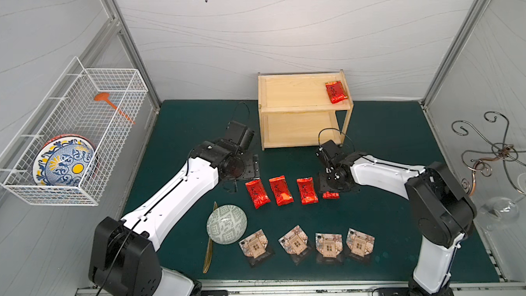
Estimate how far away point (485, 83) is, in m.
0.919
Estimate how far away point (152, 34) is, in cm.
101.0
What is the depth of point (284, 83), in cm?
101.7
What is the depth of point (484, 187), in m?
0.777
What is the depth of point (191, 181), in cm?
52.7
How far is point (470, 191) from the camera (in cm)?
80.1
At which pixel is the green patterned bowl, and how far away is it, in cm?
(226, 225), 88.3 cm
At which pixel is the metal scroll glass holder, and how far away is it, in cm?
(495, 129), 72.9 cm
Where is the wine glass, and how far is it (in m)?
(495, 212), 0.721 m
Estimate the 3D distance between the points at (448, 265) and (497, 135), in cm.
36.1
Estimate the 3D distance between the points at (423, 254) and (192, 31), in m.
0.971
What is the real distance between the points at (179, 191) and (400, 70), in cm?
102.3
